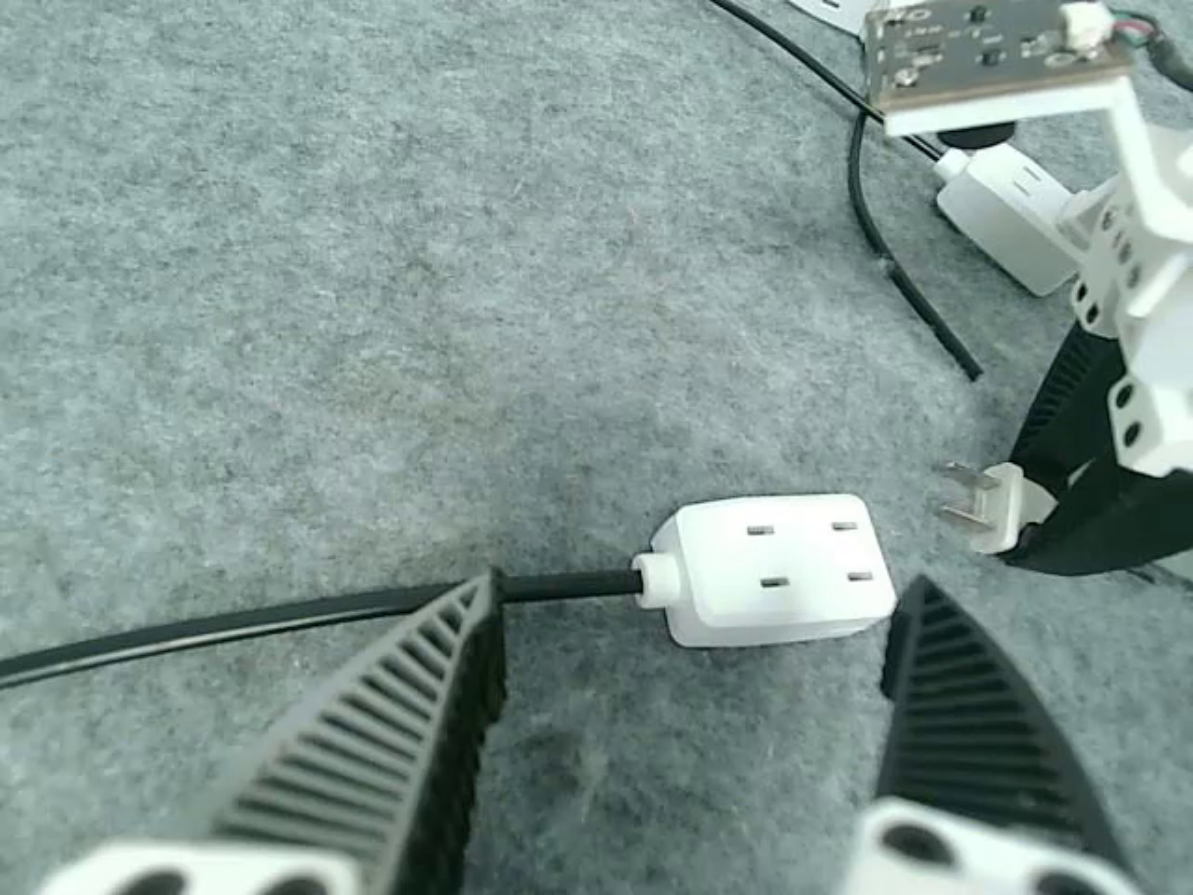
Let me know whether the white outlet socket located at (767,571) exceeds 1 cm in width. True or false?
true
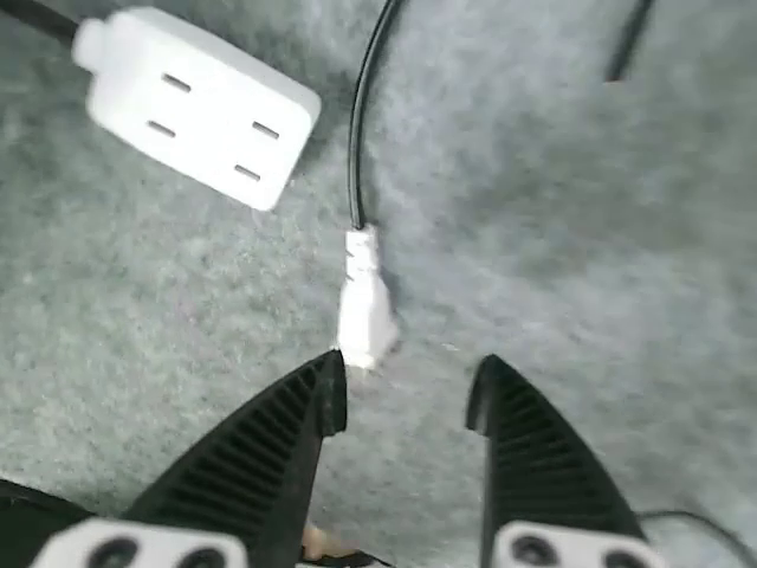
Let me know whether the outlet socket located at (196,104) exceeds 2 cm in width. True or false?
true
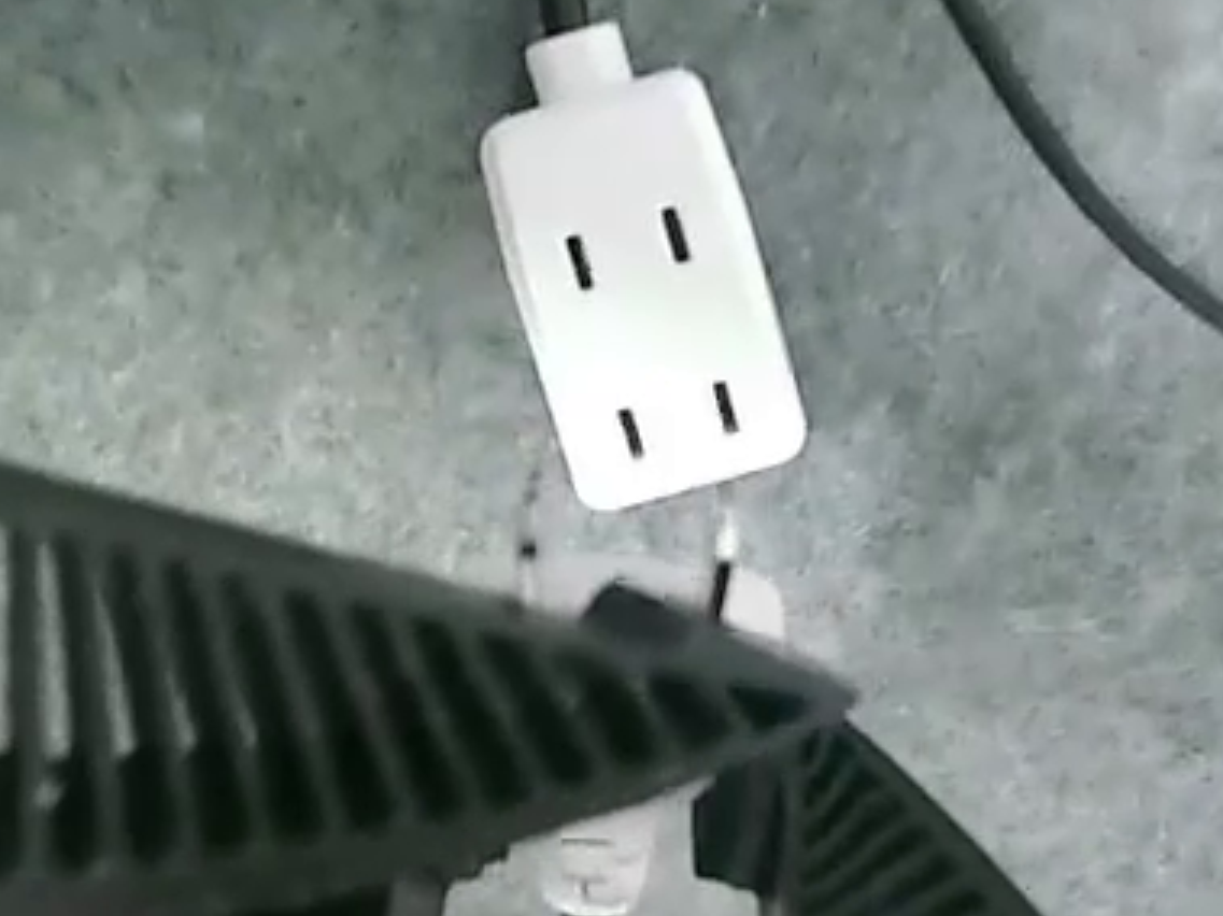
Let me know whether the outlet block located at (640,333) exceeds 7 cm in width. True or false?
false
